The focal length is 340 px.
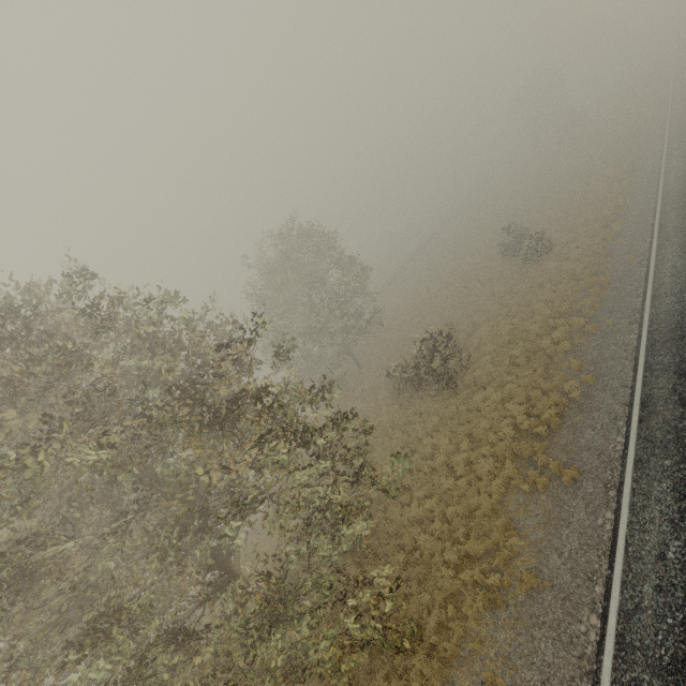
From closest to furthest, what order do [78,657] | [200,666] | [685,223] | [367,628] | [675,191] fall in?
1. [78,657]
2. [200,666]
3. [367,628]
4. [685,223]
5. [675,191]

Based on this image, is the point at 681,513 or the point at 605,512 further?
the point at 605,512

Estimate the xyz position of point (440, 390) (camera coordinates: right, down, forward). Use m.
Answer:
(5.54, 2.72, 19.59)

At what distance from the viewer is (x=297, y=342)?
27.8 metres

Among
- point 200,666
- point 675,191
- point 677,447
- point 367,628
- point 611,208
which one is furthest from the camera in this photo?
point 611,208

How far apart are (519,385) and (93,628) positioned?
17.6m

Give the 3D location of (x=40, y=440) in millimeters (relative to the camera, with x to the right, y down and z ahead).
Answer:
(-5318, 1704, 6023)

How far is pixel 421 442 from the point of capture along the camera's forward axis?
18547 mm

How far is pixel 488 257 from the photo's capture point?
114 feet

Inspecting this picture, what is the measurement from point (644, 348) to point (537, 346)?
15.3ft

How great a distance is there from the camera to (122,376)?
9.95 metres

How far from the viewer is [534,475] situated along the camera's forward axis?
1260 centimetres

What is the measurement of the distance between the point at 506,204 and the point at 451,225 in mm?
11424

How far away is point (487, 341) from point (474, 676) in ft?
55.1

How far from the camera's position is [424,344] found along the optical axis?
1988 centimetres

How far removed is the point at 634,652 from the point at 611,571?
5.81 feet

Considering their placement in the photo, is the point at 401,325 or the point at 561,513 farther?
the point at 401,325

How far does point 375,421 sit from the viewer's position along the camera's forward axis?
22516 mm

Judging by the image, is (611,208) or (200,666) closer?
(200,666)

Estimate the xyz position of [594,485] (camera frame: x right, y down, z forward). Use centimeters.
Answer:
(828, 468, 1130)

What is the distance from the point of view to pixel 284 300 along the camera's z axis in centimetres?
2734
